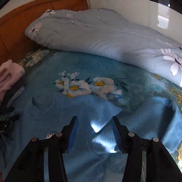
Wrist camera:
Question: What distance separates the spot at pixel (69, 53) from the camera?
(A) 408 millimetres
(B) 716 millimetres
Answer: A

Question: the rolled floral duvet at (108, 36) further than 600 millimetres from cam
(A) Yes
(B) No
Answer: B

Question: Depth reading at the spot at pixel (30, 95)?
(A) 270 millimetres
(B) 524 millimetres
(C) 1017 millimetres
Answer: A

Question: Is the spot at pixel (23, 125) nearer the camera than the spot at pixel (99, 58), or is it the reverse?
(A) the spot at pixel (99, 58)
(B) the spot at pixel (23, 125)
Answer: B

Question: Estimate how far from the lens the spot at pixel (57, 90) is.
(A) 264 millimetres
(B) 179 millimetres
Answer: A

